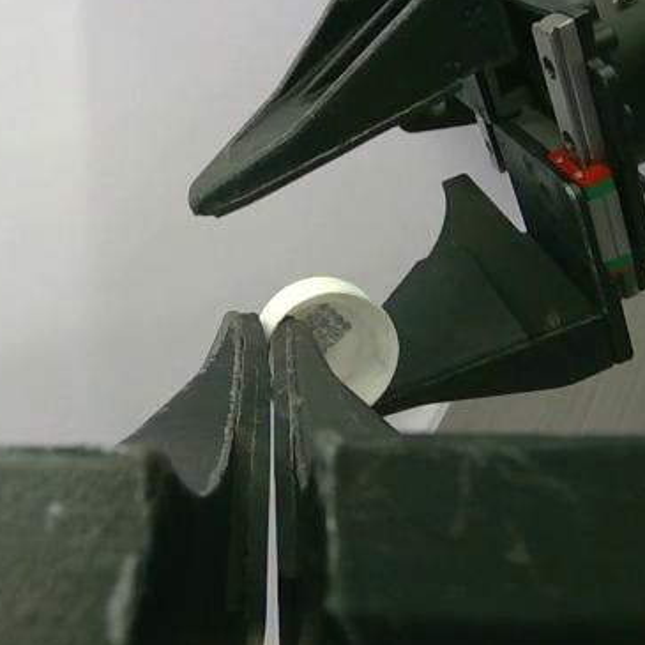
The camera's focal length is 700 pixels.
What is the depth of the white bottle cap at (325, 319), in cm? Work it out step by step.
Real span ≈ 3.2 cm
Opposite edges: (281, 289), (394, 367)
Span in pixels = √((394 - 281)² + (367 - 289)²) = 137 px
Distance from the camera = focal length × real span / span in pixels = 700 × 3.2 / 137 = 16.4 cm
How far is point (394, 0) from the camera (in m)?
0.167
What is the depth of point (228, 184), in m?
0.152
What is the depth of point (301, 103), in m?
0.164
